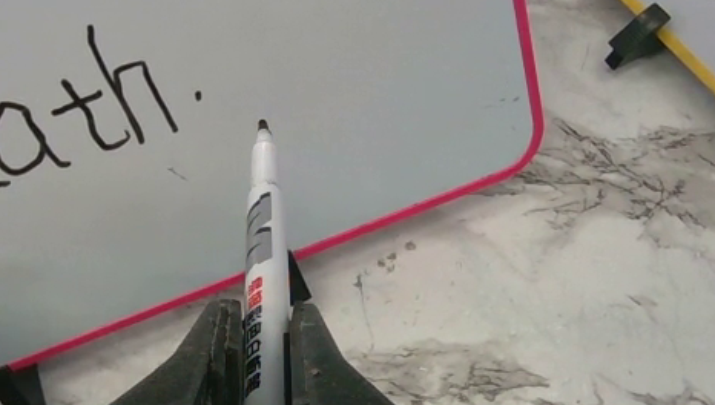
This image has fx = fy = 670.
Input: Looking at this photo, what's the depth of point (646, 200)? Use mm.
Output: 384mm.
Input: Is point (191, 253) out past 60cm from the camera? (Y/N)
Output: N
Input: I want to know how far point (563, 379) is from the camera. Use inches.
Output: It's about 13.6in away.
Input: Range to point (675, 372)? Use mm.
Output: Looks like 344mm.
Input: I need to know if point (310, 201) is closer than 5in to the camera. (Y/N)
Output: N
